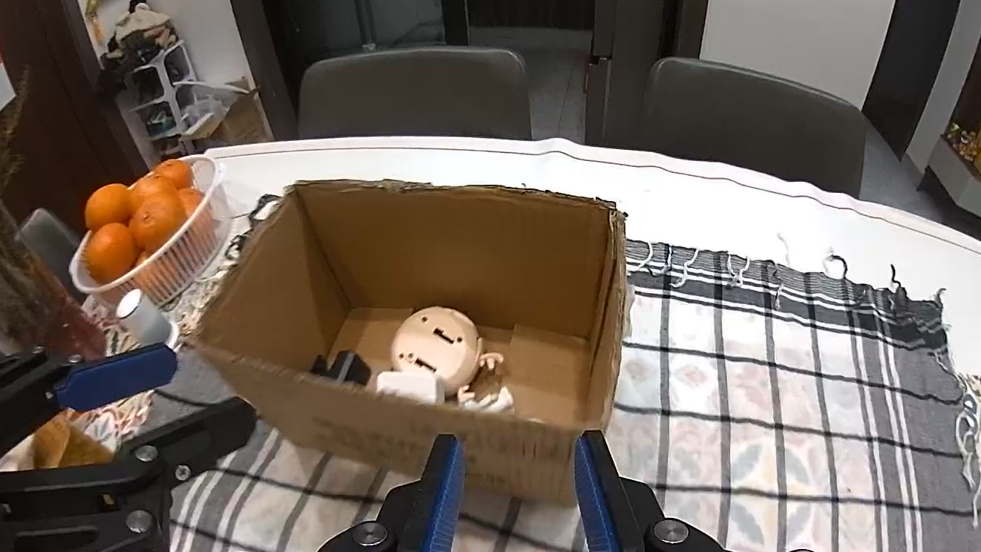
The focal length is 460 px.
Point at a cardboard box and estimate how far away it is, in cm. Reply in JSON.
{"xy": [346, 255], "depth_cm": 34.5}
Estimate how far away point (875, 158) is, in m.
1.919
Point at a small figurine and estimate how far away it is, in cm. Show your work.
Pixel: (437, 342)
Edge pixels: (400, 326), (482, 369)
Apparent size = sqrt((482 - 400)^2 + (369 - 326)^2) = 93 px
Actual size: about 7.2 cm
Depth = focal length * actual size / apparent size = 460 * 7.2 / 93 = 35.6 cm
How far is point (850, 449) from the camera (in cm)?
30.8
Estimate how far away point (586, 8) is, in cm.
252.9
